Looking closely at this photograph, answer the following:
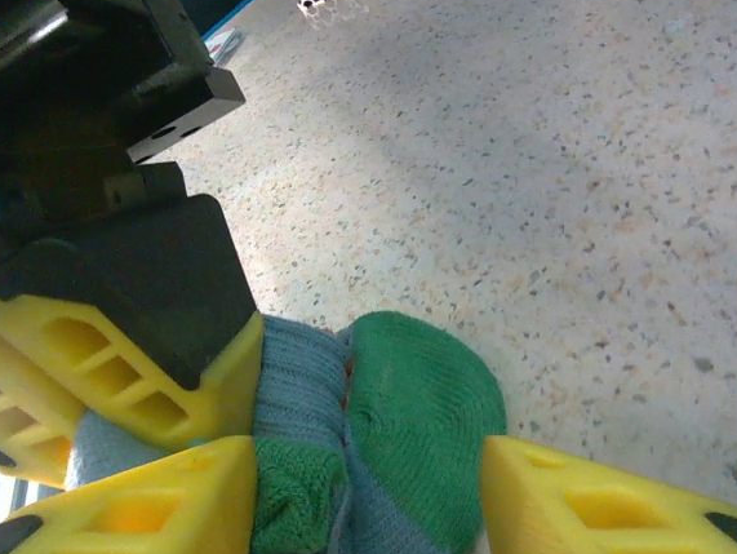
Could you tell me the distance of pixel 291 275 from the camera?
0.723 feet

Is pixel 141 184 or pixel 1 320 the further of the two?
pixel 141 184

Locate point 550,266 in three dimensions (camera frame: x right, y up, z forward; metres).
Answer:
(0.056, 0.003, 0.156)

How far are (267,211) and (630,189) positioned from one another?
0.558 feet

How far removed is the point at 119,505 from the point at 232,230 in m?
0.211

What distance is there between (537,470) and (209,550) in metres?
0.048

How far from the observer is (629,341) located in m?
0.131

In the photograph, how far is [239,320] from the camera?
12.0cm

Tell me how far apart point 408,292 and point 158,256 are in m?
0.098

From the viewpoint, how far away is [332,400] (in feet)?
0.423

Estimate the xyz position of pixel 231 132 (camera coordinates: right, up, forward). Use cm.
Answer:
(-9.6, 10.1, 35.0)

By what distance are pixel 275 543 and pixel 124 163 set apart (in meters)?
0.085

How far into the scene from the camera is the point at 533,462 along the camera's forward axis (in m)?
0.079

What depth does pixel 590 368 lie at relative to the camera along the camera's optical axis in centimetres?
13.2

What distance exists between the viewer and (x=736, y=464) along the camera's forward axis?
105 mm

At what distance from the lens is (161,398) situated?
0.334 feet

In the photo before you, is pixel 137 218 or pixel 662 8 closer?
pixel 137 218

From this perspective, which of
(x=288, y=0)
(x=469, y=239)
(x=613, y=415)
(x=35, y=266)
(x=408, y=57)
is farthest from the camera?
(x=288, y=0)

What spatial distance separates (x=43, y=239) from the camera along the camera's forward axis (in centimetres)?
7.9

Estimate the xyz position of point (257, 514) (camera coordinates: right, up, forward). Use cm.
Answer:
(-2.1, -4.4, 9.4)

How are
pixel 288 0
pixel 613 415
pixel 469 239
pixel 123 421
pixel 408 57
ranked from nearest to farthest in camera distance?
pixel 123 421, pixel 613 415, pixel 469 239, pixel 408 57, pixel 288 0

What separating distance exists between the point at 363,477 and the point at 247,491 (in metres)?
0.042

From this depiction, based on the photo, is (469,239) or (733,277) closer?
(733,277)
